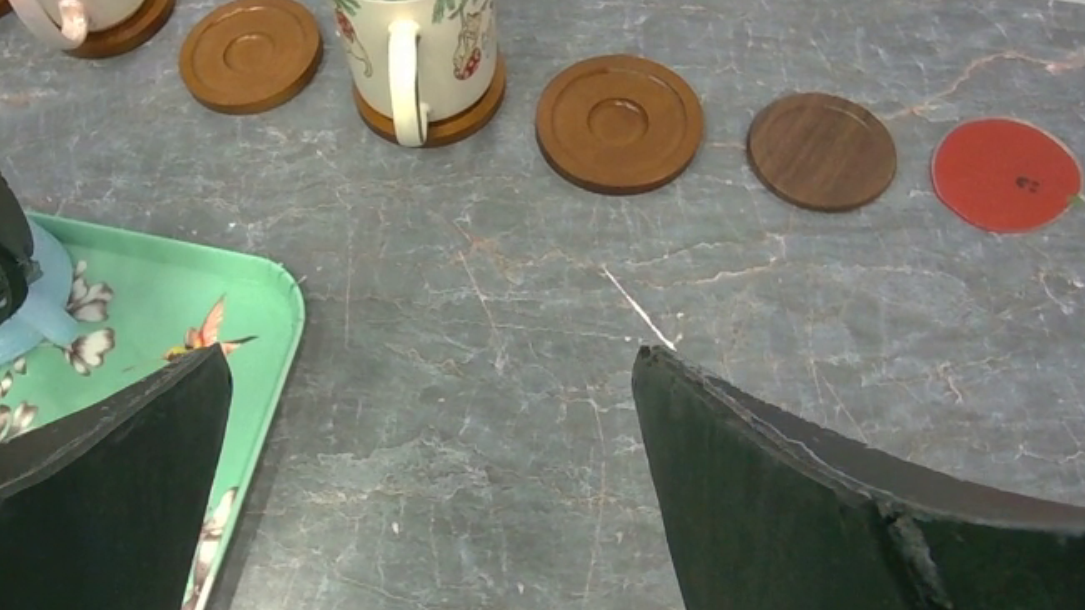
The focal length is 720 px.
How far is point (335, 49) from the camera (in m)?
0.548
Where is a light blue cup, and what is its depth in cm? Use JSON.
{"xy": [40, 322], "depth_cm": 40.6}
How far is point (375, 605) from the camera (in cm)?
37.3
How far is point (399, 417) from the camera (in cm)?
41.6
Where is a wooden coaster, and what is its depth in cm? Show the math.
Position in the image: (820, 142)
Endpoints: (749, 152), (895, 152)
Size in pixels = 895 - 749 = 146 px
True size ≈ 9.0 cm
Distance from the camera = focal length · true size / size in pixels = 720 · 9.0 / 146 = 44.4 cm
